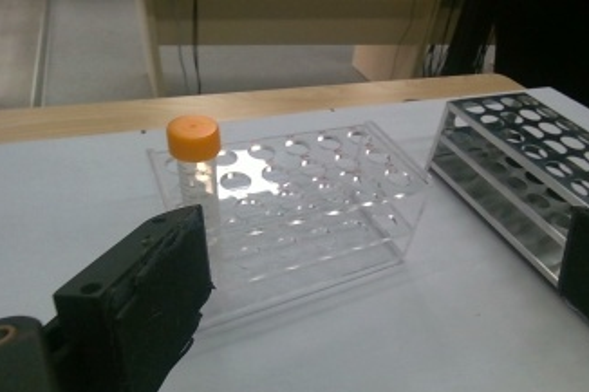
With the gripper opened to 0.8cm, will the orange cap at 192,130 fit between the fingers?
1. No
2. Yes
1
